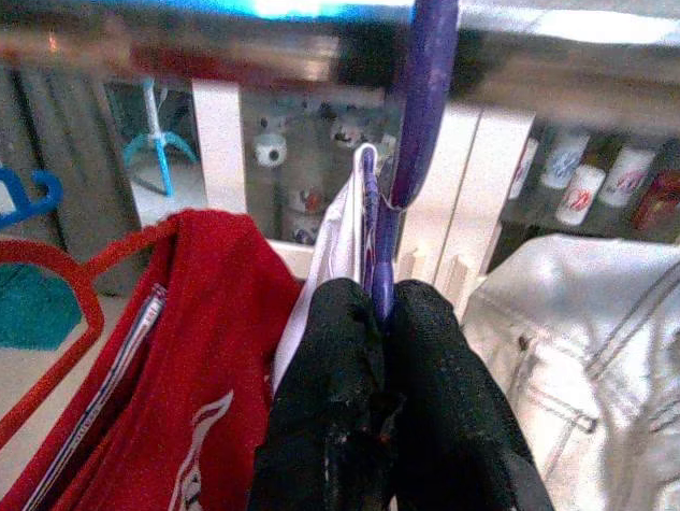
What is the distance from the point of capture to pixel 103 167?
1.034m

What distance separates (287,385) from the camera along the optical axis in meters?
0.066

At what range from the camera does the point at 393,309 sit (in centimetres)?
8.4

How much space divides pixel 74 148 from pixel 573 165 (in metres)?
1.045

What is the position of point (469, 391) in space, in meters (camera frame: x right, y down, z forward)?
(0.019, 0.020, 0.064)

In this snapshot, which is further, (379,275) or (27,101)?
(27,101)

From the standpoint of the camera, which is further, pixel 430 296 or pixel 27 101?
pixel 27 101

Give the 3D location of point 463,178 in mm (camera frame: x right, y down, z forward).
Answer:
(205, -129, 723)

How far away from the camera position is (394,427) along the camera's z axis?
0.214 feet

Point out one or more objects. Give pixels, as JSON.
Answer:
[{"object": "purple hanger", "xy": [423, 105]}]

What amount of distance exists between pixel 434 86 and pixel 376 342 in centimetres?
4.1

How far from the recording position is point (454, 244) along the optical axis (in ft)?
2.640

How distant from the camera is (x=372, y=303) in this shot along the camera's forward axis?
0.084m

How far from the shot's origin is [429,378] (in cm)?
6.7

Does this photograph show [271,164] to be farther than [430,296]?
Yes

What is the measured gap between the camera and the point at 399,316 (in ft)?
0.266

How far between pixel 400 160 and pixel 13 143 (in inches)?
44.79
